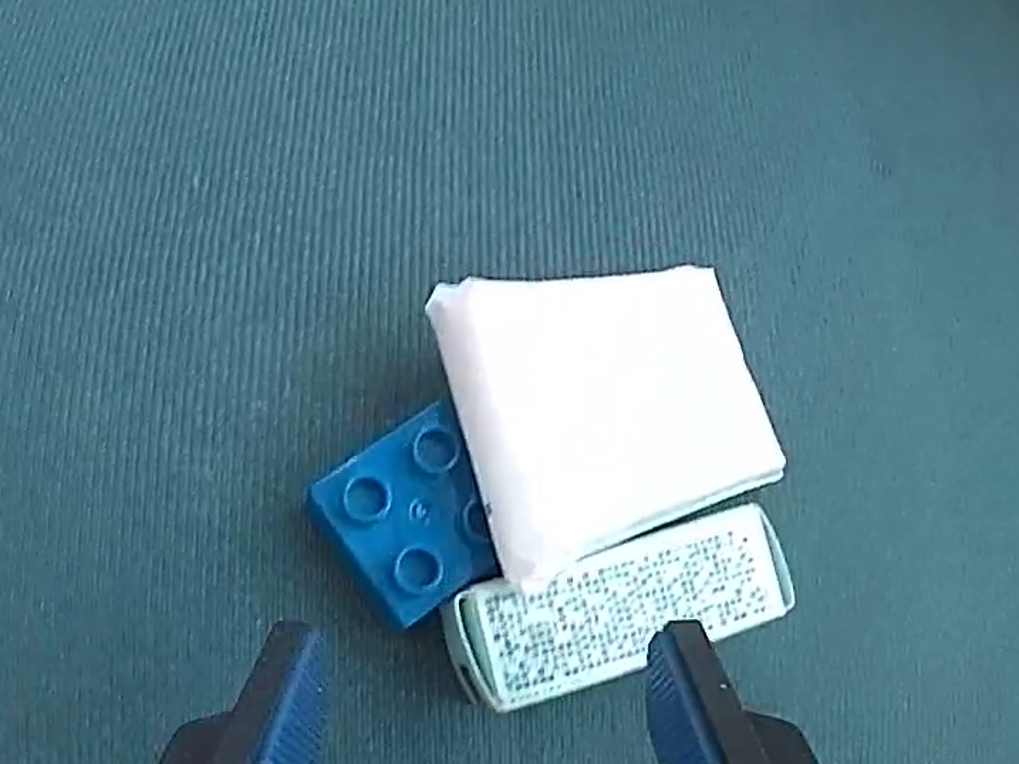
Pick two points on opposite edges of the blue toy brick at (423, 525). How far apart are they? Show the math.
Physical size: about 3.1 cm
Endpoints: (371, 445), (463, 587)
Size in pixels = sqrt((463 - 371)^2 + (587 - 445)^2) = 169 px
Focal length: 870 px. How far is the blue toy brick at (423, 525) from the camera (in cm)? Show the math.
Depth = focal length * physical size / size in pixels = 870 * 3.1 / 169 = 16.0 cm
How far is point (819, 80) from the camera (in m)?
0.236
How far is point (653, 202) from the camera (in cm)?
21.0
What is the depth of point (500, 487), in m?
0.150
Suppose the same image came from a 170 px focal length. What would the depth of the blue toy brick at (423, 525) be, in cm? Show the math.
Depth = focal length * physical size / size in pixels = 170 * 3.1 / 169 = 3.1 cm
